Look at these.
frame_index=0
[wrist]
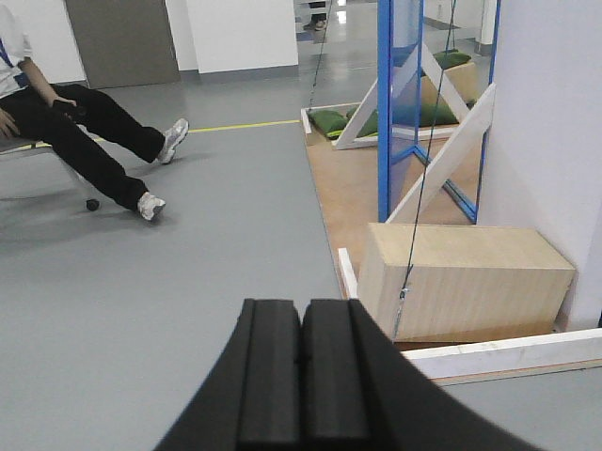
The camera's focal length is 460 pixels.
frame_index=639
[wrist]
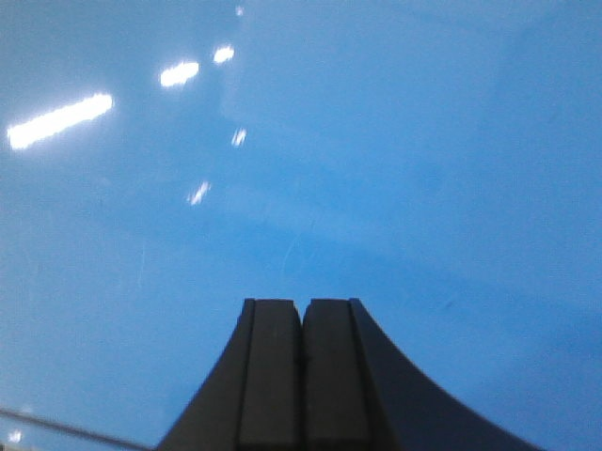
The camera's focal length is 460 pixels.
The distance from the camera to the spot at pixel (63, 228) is 0.2 metres.
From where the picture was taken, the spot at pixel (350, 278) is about 0.2 metres away.
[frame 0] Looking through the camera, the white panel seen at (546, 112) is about 1.3 metres away.
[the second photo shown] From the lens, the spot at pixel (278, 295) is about 0.2 metres away.
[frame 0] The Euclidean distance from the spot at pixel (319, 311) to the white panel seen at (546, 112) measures 1.4 metres.
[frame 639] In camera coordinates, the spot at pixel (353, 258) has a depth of 0.2 metres.
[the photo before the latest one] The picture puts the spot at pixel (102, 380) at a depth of 1.3 metres.
